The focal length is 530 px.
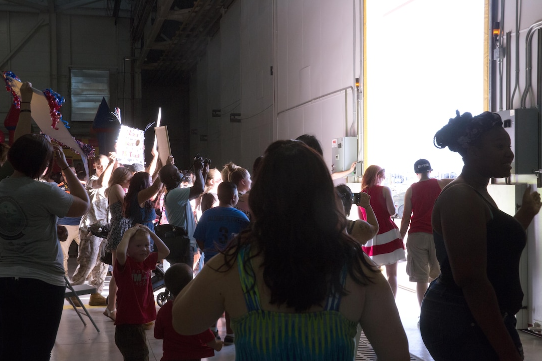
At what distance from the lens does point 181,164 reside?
24.2 metres

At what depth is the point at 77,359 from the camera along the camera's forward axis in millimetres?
4393

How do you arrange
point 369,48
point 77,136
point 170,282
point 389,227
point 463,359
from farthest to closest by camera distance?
1. point 77,136
2. point 369,48
3. point 389,227
4. point 170,282
5. point 463,359

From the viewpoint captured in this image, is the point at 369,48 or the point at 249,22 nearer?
the point at 369,48

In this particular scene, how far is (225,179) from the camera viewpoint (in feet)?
18.7

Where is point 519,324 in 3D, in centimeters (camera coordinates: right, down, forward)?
(236, 137, 500)

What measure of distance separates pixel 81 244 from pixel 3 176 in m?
3.89

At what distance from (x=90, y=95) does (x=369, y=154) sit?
1510 cm

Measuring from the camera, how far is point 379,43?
299 inches

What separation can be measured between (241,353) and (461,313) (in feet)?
2.85

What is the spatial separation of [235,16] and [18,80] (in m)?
10.5

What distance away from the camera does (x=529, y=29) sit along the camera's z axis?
485 centimetres

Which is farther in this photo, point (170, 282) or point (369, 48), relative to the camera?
point (369, 48)

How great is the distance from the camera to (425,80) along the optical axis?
658 cm

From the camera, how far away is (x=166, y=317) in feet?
9.23

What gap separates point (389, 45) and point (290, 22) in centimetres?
324

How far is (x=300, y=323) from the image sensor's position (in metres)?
1.27

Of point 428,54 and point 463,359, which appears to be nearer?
point 463,359

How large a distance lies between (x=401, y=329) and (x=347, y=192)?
182 cm

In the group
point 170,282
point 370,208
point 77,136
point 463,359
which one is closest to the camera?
point 463,359

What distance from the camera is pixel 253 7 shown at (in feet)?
40.5

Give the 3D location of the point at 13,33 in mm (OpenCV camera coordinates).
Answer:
(-9306, -5310, 18991)

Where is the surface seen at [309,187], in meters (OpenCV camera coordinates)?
(0.10, 0.02, 1.30)
